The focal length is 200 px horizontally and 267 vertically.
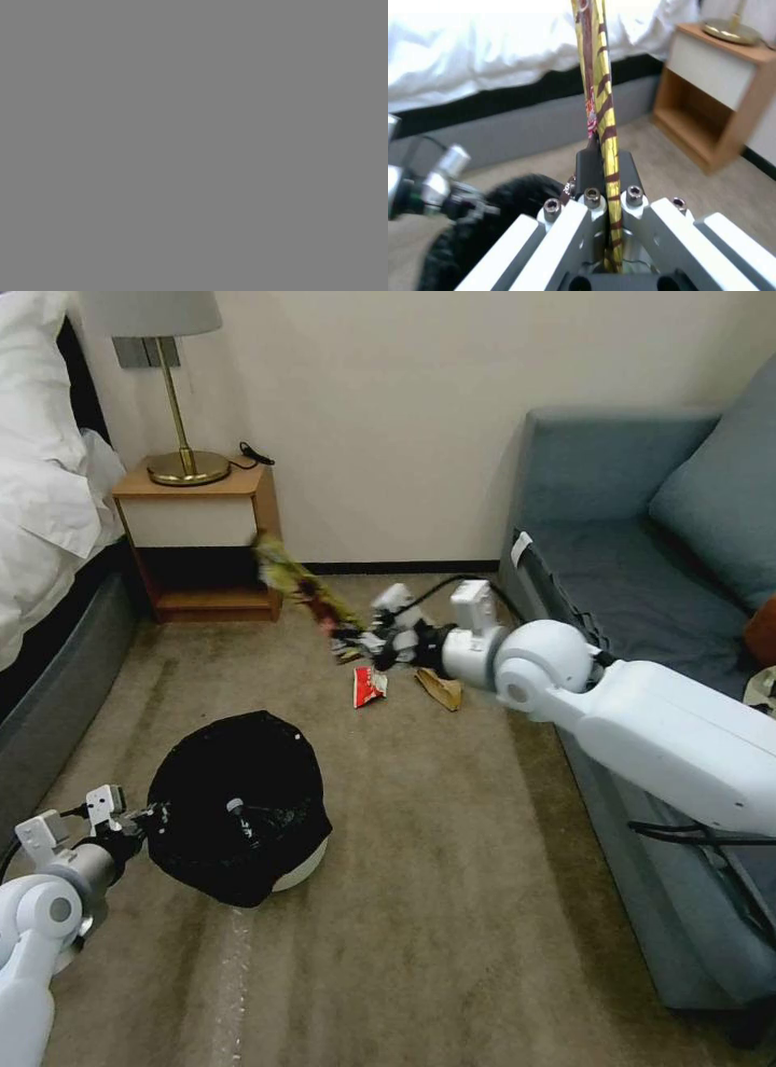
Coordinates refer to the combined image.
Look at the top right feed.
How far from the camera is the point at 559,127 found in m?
0.938

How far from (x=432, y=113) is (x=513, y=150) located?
307mm

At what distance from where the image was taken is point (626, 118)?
1.166m

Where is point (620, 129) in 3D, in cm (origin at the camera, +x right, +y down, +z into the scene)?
(21.7, -7.5, 114.7)

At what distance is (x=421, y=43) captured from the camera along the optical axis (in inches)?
21.58

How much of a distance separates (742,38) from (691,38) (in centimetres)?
18.5

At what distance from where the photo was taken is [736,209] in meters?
0.862

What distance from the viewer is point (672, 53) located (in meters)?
1.003

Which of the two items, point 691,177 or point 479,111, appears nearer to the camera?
point 479,111

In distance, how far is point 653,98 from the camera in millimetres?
1239

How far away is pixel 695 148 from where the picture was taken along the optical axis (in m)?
1.004

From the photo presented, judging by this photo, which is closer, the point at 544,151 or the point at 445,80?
the point at 445,80

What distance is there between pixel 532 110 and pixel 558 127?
0.140 metres

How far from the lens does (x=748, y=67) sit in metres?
0.754

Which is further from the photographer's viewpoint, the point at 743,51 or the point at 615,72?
the point at 615,72

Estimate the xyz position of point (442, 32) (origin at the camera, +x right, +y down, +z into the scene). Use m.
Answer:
(-0.401, -0.247, 0.560)

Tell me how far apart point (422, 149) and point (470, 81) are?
0.890 feet
